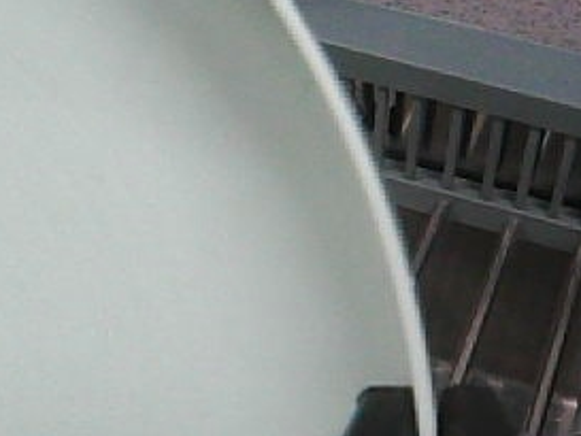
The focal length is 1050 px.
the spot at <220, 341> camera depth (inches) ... 5.6
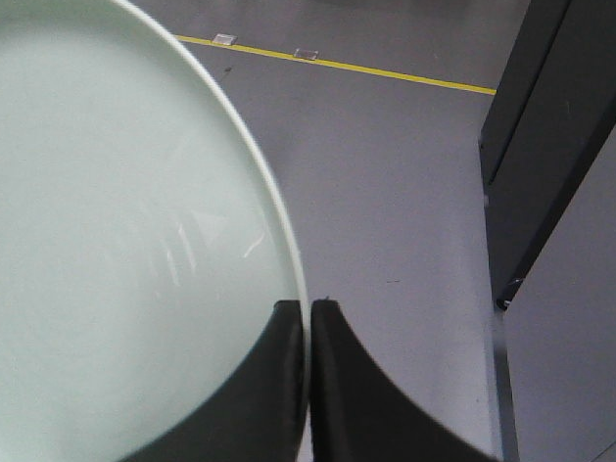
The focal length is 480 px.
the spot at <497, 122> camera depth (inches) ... 68.6
